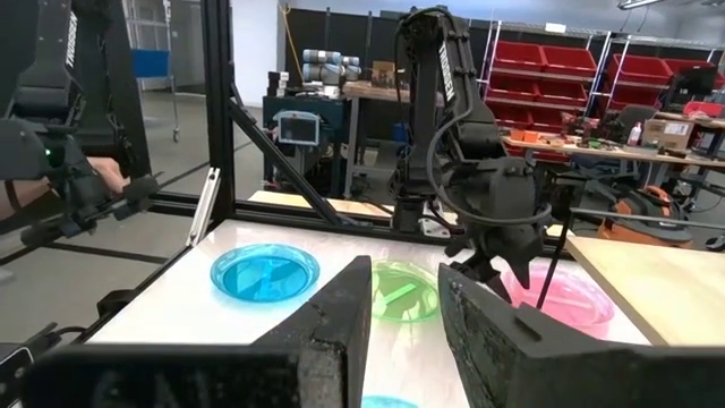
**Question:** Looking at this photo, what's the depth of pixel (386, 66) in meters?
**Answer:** 3.27 m

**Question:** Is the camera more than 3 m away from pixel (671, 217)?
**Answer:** no

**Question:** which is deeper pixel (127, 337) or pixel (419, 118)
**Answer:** pixel (419, 118)

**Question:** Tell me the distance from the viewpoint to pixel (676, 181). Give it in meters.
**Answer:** 3.31 m

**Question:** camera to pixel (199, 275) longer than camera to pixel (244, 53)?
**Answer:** no

